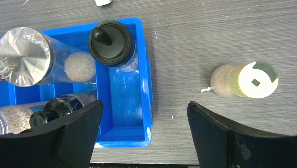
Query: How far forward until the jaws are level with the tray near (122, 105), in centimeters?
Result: 9.0
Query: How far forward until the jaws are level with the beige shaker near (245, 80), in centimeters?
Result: 4.5
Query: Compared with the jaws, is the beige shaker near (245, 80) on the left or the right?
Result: right
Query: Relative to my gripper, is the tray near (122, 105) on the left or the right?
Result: left
